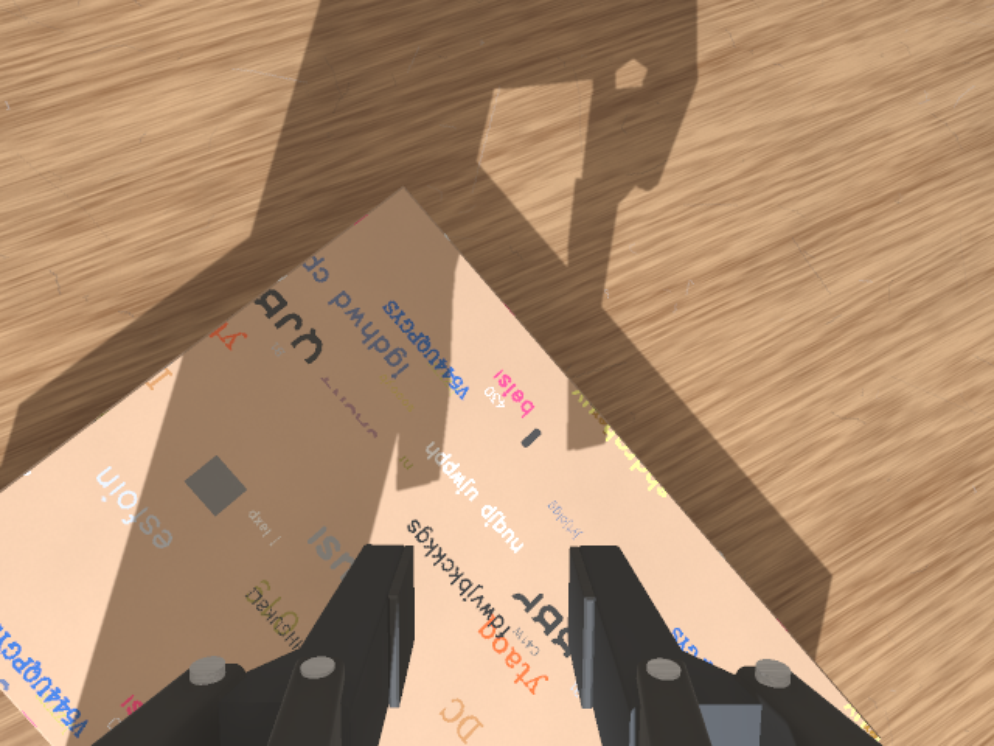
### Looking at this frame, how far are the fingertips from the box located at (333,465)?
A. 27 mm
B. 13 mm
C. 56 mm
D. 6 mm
C

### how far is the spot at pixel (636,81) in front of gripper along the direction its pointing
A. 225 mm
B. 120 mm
B

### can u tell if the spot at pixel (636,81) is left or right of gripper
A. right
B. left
A

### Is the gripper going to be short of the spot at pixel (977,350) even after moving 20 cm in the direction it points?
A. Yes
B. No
B

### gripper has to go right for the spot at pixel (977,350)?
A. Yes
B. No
A

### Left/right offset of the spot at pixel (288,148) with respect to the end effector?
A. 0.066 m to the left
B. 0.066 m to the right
A

